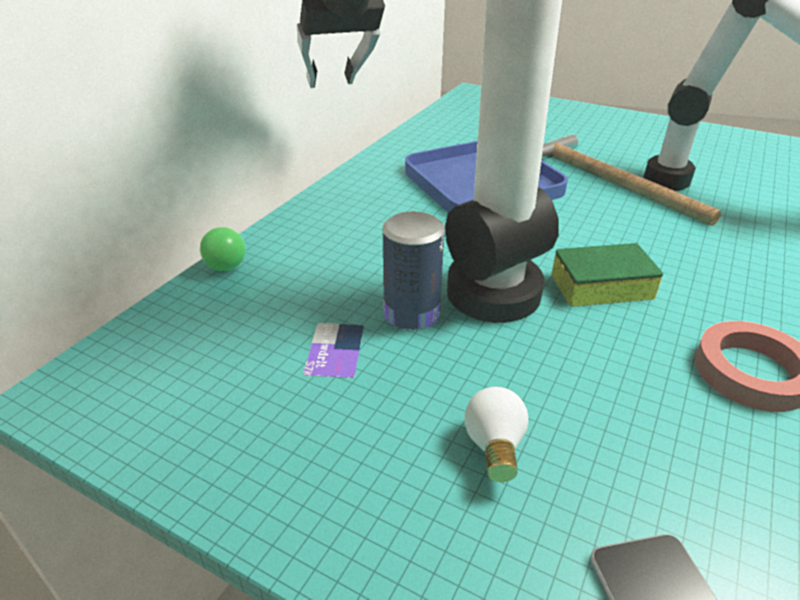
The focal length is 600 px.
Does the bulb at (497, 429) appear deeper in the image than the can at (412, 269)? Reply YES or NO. NO.
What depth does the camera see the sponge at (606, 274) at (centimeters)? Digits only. 70.0
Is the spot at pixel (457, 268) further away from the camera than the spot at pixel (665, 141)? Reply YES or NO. NO.
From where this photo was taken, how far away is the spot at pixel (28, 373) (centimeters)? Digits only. 68.9
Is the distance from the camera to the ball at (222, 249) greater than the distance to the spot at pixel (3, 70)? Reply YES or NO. YES.
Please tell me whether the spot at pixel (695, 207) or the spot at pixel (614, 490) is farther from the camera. spot at pixel (695, 207)
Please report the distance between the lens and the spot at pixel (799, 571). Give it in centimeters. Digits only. 45.3
